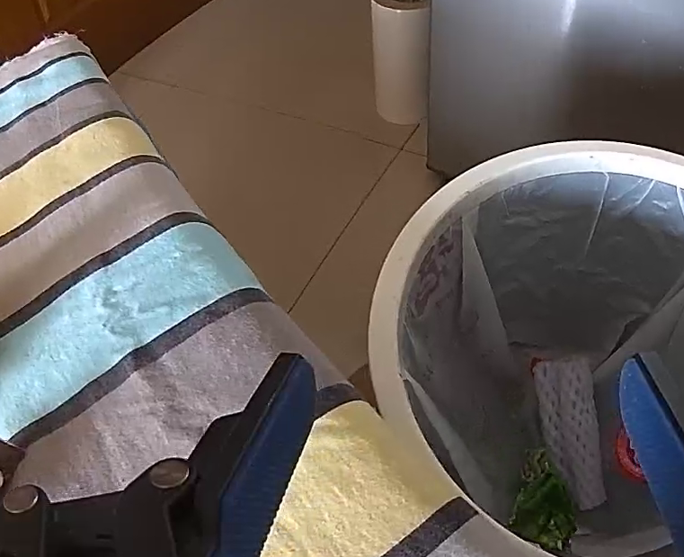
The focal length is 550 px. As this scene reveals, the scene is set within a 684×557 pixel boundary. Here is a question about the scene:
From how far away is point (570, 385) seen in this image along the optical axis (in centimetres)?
35.2

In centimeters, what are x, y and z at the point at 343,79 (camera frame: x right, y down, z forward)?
(-0.7, -43.0, 115.7)

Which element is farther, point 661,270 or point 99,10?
point 99,10

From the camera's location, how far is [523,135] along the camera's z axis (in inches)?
28.86

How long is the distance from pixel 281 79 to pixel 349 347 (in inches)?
27.13

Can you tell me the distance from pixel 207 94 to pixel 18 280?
105.6 cm

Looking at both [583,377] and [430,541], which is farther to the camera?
[583,377]

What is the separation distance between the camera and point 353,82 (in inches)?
45.00

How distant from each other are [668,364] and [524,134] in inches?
19.50

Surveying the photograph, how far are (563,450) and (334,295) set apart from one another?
0.510 metres

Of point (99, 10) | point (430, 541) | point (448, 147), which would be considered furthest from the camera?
point (99, 10)

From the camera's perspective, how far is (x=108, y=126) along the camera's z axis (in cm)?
27.3

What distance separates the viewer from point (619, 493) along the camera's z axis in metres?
0.326

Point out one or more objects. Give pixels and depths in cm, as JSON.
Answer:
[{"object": "striped cloth", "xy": [146, 289], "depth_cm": 20.4}]

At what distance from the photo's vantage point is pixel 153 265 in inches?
8.26

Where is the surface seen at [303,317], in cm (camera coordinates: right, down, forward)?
(-5.7, 5.6, 80.4)

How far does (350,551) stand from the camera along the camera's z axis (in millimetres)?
142

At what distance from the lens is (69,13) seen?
1.087 metres
